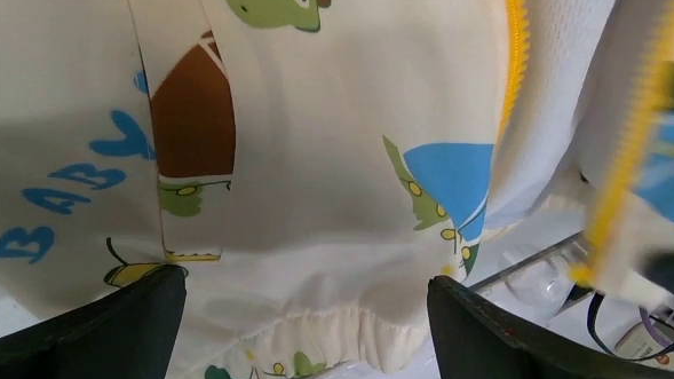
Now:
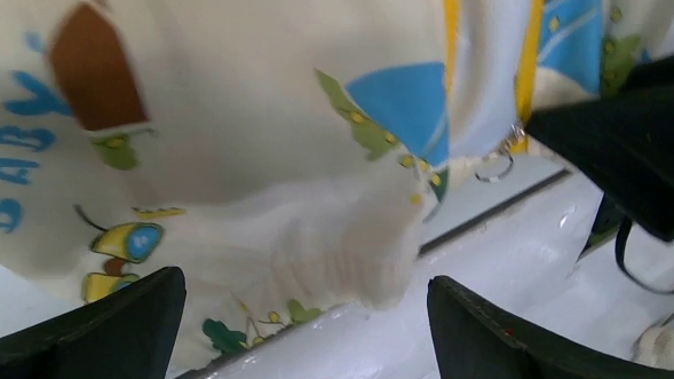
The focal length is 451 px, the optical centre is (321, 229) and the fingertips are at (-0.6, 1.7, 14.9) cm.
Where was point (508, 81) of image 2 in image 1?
[546, 176]
